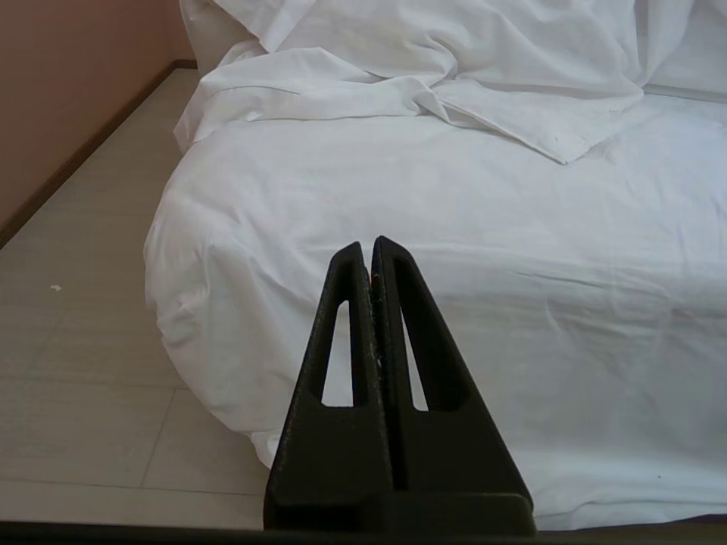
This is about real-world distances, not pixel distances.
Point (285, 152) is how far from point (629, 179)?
about 0.284 meters
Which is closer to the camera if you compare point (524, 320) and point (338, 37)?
point (524, 320)
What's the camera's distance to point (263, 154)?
about 0.413 meters
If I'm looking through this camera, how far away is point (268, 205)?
about 0.376 meters
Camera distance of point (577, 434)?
about 0.462 meters
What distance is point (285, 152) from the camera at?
about 0.417 meters
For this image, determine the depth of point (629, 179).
about 0.419 meters
